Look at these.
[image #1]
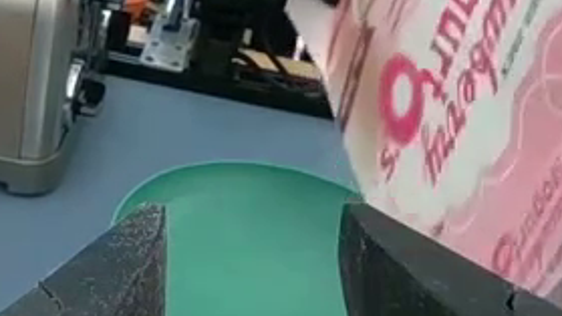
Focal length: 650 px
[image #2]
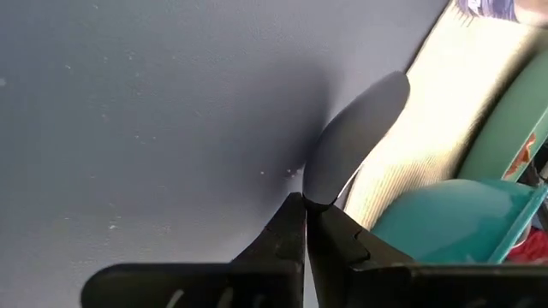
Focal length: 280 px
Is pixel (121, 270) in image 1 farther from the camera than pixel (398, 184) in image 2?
Nope
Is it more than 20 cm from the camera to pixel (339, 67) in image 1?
Yep
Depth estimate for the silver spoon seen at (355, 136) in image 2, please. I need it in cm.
8.7 cm
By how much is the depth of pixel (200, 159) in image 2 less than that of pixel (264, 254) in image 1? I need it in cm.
42.7 cm
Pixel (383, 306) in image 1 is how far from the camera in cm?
9.1 cm
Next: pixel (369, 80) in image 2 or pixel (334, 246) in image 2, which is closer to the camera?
Pixel (334, 246) in image 2
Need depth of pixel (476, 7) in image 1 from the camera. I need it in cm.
24.1 cm
